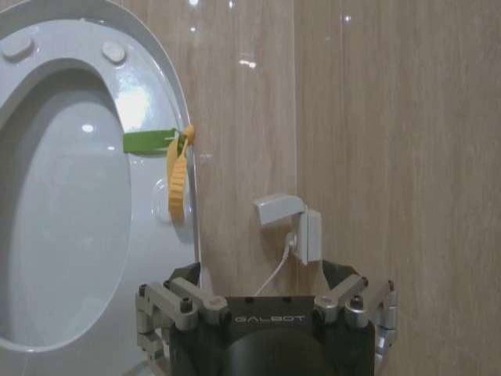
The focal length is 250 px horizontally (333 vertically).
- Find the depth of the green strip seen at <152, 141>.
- About 34.2 cm.
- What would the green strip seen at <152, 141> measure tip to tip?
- About 6.8 cm.
